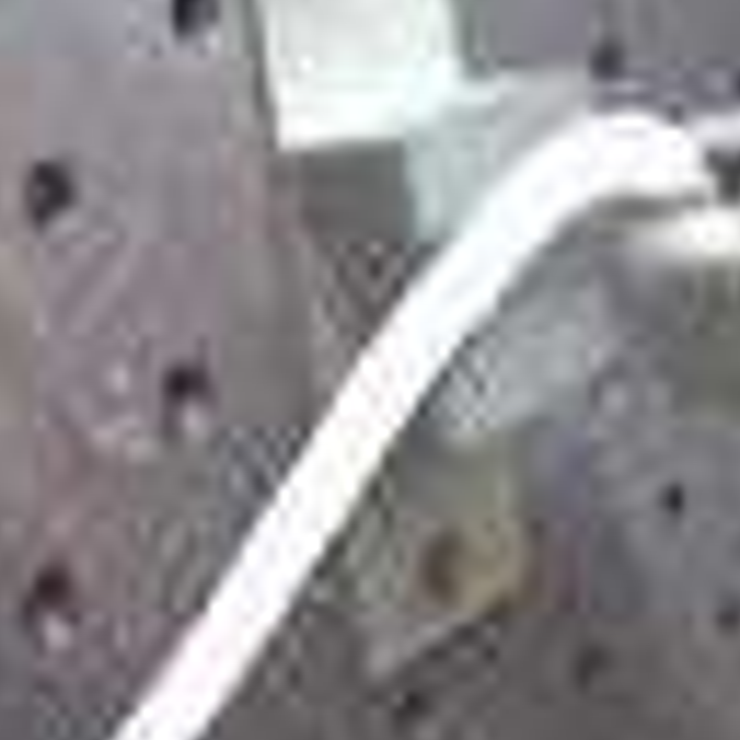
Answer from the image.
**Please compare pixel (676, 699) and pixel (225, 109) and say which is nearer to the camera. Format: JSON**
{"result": "pixel (225, 109)"}

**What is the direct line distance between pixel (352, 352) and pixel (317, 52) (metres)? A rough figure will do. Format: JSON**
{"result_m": 0.03}

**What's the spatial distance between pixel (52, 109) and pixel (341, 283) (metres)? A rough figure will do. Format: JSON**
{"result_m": 0.04}

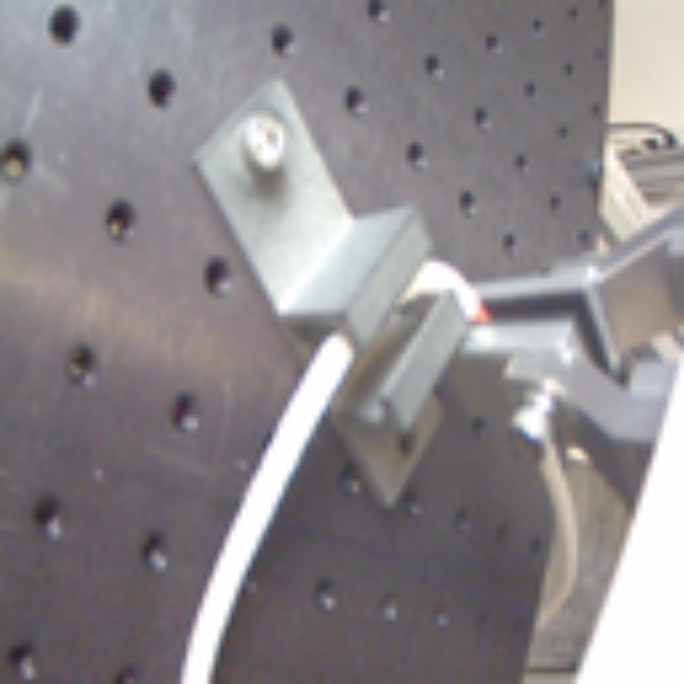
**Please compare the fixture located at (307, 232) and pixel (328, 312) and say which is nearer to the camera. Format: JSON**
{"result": "pixel (328, 312)"}

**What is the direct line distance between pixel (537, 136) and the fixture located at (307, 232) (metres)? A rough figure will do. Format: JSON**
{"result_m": 0.11}

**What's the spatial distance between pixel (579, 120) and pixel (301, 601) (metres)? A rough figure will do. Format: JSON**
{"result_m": 0.19}

